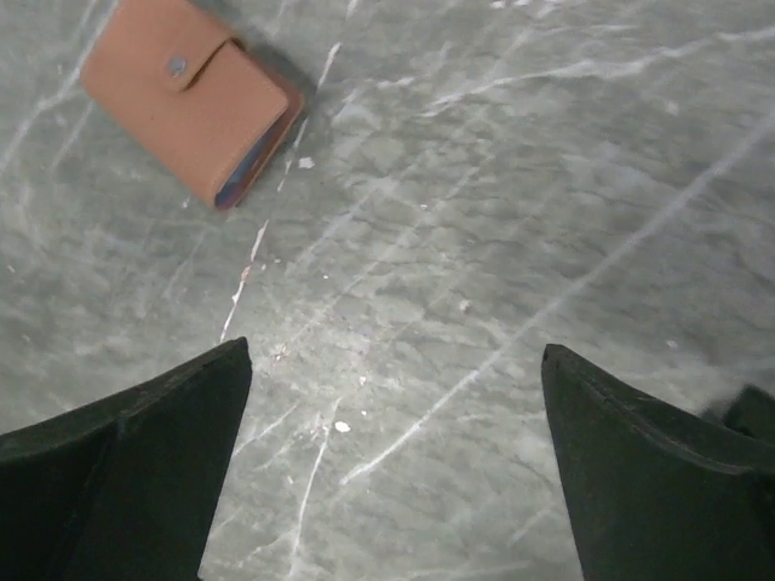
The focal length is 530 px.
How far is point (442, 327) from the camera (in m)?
0.27
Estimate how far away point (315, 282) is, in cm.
28.1
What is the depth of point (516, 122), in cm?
25.0
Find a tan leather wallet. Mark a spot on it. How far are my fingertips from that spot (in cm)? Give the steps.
Where the fingertips would meet: pixel (393, 354), depth ≈ 14.9 cm
Tan leather wallet: pixel (199, 102), depth ≈ 25.4 cm
Forward = object depth − fingertip depth = 25.4 − 14.9 = 10.5 cm
Right of the fingertips ≈ -9.9 cm
Down from the fingertips ≈ -10.9 cm
Total distance = √(forward² + right² + down²) = √(10.5² + (-9.9)² + (-10.9)²) = 18.1 cm
